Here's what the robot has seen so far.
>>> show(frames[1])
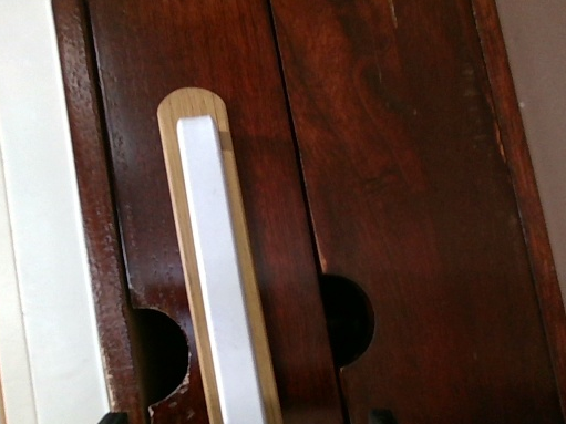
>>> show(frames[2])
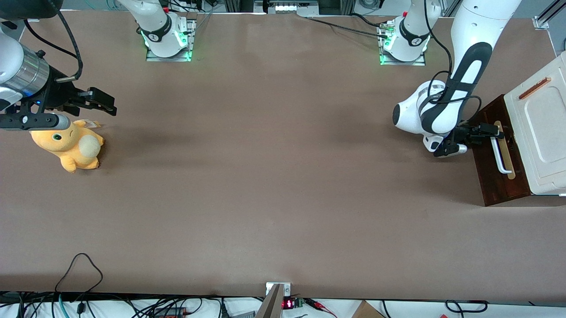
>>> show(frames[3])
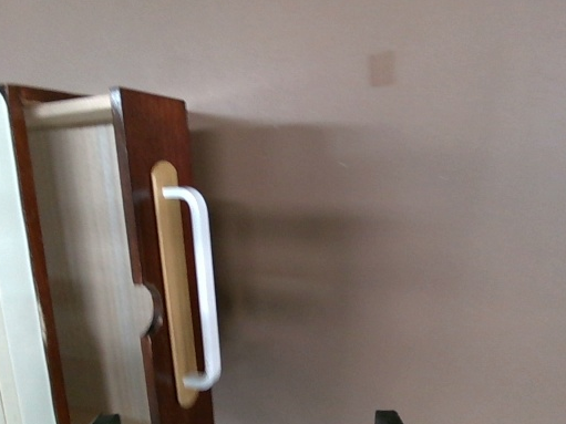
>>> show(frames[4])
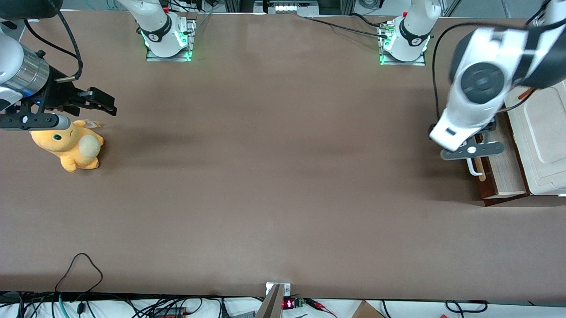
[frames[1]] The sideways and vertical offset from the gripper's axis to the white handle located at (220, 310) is 0.7 centimeters to the left and 3.7 centimeters up.
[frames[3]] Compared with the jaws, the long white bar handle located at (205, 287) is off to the left.
